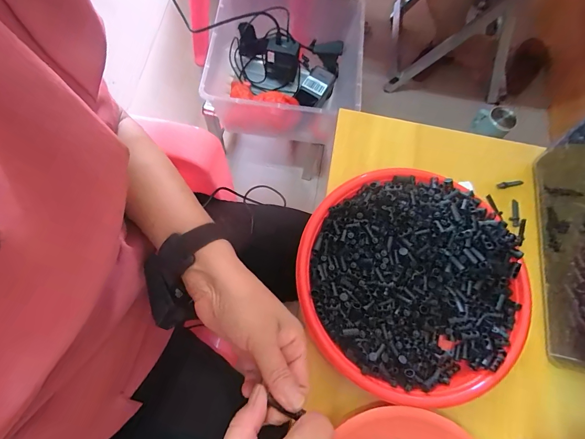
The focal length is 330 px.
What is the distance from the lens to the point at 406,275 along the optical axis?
0.352 m

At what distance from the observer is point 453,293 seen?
35.5 centimetres

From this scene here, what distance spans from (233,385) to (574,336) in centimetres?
41.4

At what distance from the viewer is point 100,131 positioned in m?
0.220

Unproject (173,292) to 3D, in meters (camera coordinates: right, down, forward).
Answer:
(-0.110, 0.067, 0.296)

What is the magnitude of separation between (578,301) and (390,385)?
0.203 m

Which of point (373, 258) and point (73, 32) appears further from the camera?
point (373, 258)

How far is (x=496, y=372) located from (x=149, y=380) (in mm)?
439

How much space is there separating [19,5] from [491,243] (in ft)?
1.451

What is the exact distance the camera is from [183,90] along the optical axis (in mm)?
1283

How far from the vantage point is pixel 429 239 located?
356 mm

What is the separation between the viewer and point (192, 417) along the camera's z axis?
458mm

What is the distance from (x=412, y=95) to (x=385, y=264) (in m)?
0.916

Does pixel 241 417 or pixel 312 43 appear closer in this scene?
pixel 241 417

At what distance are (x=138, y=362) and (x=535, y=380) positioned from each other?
48.0 cm

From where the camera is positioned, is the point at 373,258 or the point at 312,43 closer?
the point at 373,258

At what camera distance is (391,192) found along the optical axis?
1.198ft

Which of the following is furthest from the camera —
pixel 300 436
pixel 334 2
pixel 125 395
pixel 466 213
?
pixel 334 2

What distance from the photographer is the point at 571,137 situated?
37.9cm

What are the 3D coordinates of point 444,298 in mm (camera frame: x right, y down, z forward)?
(158, 83, 353)

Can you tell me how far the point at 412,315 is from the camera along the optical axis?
0.347m

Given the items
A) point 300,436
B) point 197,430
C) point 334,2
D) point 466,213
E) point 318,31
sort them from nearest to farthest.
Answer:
point 300,436 → point 466,213 → point 197,430 → point 334,2 → point 318,31

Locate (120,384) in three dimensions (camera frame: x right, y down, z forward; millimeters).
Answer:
(-168, 161, 312)
